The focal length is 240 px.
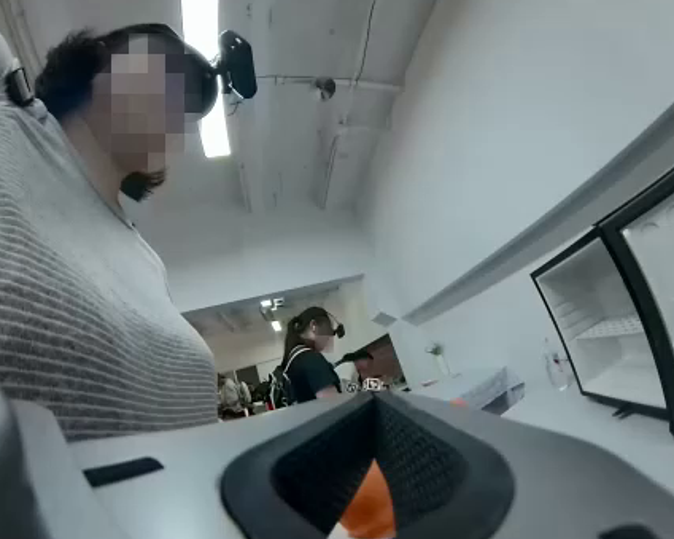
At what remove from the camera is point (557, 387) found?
656 millimetres

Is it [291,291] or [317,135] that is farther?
[291,291]

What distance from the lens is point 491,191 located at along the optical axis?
117.6 centimetres

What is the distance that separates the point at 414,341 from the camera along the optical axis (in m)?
2.387

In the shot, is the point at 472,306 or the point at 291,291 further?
the point at 291,291

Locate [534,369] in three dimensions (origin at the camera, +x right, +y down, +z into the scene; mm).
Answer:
(1246, 644, 1156)

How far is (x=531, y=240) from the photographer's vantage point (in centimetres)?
110.8

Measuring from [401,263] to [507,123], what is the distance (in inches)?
59.42

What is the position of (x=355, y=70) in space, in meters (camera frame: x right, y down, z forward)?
(0.094, -1.496, 1.525)

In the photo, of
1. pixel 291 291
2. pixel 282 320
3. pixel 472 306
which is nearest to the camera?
pixel 472 306

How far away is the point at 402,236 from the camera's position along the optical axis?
2.154 metres

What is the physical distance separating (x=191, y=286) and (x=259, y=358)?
7.434ft

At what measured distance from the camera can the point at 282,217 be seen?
288.5cm

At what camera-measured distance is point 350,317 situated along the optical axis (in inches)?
150.01

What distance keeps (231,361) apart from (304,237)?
109.57 inches

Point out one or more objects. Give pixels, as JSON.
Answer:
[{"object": "carrot", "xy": [369, 500]}]

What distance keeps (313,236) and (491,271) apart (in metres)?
1.994

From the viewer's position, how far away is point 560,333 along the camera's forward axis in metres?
0.551
